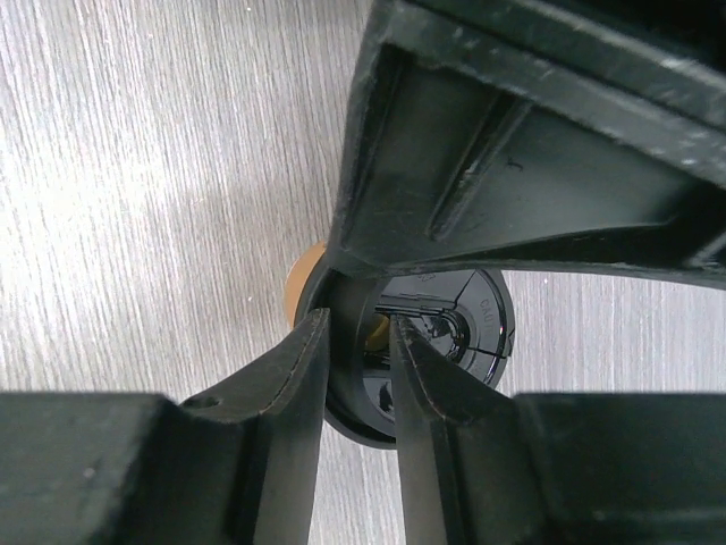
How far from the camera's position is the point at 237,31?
21.9cm

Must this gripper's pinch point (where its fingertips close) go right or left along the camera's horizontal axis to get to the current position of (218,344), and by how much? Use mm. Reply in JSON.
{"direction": "left", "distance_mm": 74}

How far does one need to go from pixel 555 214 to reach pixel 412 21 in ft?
0.161

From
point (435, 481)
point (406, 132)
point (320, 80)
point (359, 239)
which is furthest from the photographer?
point (320, 80)

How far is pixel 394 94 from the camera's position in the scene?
2.92 inches

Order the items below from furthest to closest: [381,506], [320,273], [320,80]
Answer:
[381,506] → [320,80] → [320,273]

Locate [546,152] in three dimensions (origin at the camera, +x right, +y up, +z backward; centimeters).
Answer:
(3.1, 2.1, -7.7)

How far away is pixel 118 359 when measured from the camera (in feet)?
0.704

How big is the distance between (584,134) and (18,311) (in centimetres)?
23.2

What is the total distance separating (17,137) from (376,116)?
194mm

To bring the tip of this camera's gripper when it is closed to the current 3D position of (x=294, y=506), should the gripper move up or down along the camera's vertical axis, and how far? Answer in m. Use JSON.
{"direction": "down", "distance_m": 0.026}

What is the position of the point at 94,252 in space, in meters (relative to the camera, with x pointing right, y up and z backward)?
(-0.126, 0.009, -0.206)

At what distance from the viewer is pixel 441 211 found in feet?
0.308

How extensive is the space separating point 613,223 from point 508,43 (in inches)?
1.84

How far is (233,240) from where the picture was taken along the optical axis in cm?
22.9

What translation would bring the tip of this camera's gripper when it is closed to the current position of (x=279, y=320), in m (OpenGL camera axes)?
(-0.044, -0.009, -0.094)

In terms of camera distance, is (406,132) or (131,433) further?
(406,132)

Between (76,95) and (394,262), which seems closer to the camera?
(394,262)

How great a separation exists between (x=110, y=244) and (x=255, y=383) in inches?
6.35

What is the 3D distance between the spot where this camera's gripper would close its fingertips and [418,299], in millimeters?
23

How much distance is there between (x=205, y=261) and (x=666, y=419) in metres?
0.219

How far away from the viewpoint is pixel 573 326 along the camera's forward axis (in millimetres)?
326

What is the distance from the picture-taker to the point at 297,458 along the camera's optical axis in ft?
0.278

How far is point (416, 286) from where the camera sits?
0.501ft

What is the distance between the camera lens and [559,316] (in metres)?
0.319

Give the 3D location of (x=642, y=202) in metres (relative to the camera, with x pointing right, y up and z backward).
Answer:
(0.050, 0.012, -0.078)
